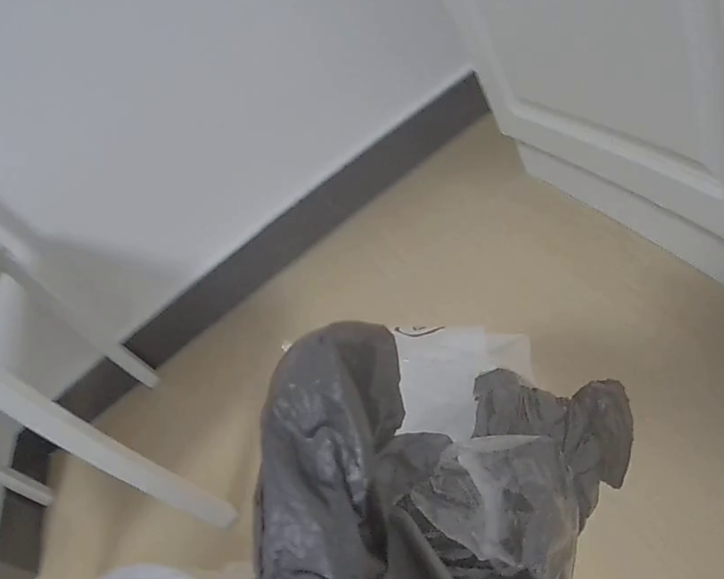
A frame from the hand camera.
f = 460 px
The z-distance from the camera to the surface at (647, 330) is 434 millimetres.
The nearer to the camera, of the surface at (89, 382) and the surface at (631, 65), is the surface at (631, 65).
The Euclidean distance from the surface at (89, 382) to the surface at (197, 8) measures 685 millimetres.
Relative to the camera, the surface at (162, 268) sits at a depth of 755 millimetres.
